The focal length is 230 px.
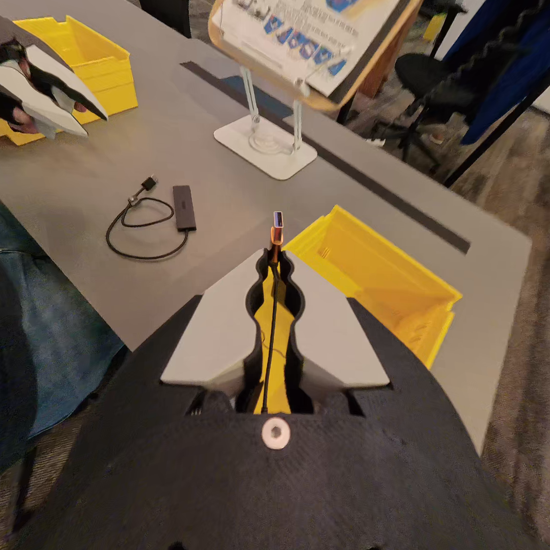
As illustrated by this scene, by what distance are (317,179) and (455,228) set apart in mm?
339

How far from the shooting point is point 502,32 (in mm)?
1041

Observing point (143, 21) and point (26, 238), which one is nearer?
point (26, 238)

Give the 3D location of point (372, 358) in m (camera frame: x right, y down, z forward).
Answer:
(0.030, 0.025, 0.070)

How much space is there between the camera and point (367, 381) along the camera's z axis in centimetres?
6.4

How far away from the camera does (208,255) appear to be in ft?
1.30

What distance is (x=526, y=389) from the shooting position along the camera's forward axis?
43.27 inches

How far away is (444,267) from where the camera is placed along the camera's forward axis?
1.532 ft

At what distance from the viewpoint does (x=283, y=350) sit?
0.33 m

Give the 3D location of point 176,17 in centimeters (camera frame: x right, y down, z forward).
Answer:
(-44.8, -117.8, 105.4)

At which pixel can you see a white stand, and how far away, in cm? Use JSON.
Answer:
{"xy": [267, 151], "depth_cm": 55.1}

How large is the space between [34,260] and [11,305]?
0.11 metres

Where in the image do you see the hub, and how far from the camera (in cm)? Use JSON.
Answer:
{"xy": [184, 208], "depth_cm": 42.4}

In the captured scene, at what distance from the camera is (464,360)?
0.37 meters

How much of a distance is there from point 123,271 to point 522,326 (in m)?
1.87

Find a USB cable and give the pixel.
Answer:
(273,321)

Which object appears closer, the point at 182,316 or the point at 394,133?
the point at 182,316

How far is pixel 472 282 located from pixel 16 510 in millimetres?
1237

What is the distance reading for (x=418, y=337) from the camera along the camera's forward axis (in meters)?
0.30

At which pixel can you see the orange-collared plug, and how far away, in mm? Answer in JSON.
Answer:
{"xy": [277, 229], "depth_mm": 124}

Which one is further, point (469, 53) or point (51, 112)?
point (469, 53)
